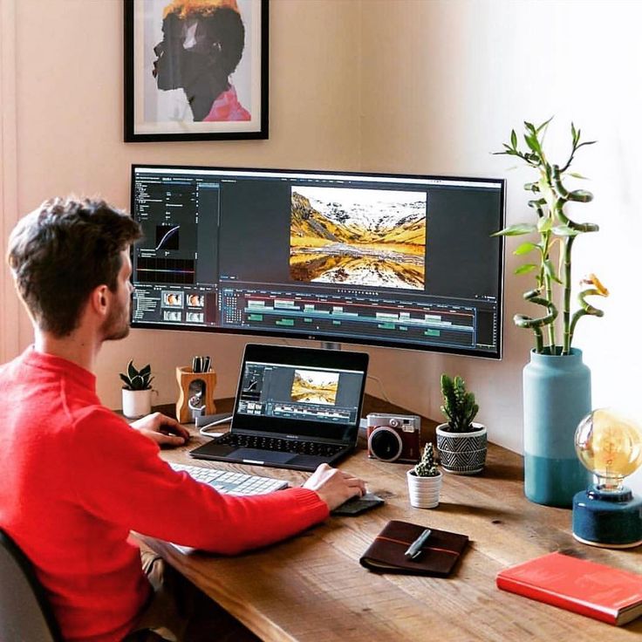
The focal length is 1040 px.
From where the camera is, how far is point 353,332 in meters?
2.40

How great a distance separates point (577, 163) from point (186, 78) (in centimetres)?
107

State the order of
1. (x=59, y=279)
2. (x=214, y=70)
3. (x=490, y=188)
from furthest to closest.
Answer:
1. (x=214, y=70)
2. (x=490, y=188)
3. (x=59, y=279)

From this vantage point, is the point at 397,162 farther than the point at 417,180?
Yes

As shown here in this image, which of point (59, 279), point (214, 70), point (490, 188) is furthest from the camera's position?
point (214, 70)

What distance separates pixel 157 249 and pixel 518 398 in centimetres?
92

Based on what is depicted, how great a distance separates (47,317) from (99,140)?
3.61 ft

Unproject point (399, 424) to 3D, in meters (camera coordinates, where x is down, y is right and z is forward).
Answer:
(0.22, 0.17, 2.17)

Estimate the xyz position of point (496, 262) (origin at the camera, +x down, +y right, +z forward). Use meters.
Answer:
(-0.12, 0.37, 2.18)

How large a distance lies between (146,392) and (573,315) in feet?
3.53

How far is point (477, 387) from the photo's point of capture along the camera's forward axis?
95.6 inches

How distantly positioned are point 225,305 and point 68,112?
0.61m

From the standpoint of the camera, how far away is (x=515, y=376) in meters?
2.30

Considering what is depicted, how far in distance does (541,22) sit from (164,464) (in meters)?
1.21

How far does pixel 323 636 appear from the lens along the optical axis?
1396 mm

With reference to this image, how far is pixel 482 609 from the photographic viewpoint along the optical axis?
147cm

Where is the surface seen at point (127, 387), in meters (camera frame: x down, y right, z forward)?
(0.16, -0.47, 2.50)

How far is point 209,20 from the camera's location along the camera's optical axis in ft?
8.59

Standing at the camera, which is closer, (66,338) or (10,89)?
(66,338)

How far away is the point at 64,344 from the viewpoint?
161 centimetres

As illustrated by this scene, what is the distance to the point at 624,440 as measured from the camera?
1738 millimetres

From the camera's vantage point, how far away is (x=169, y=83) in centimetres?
262

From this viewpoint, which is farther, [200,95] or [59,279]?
[200,95]
